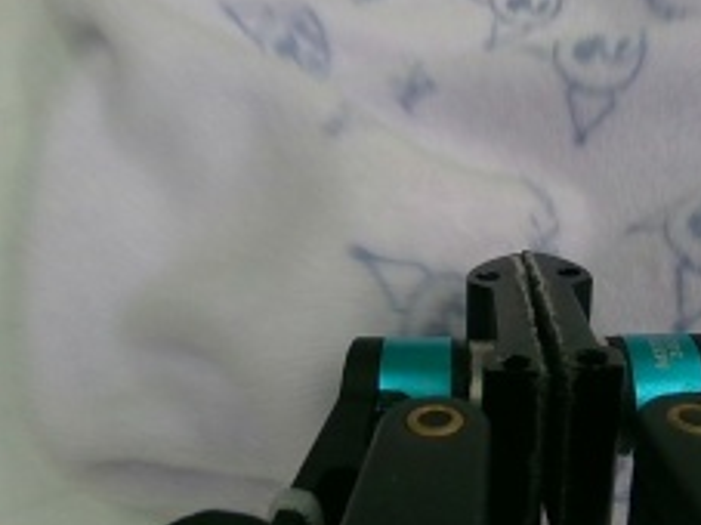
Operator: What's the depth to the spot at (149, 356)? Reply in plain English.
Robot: Measured from the camera, the spot at (149, 356) is 140 mm away.
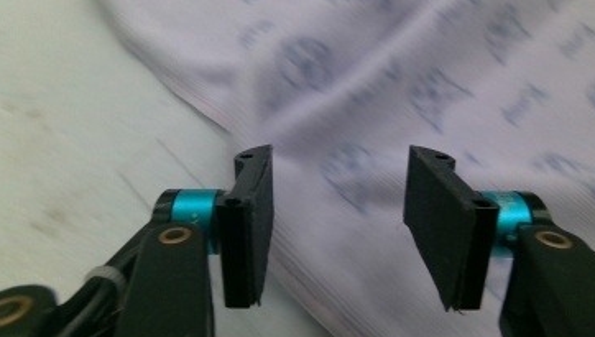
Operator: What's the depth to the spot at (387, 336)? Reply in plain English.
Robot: Measured from the camera, the spot at (387, 336) is 114 mm away.
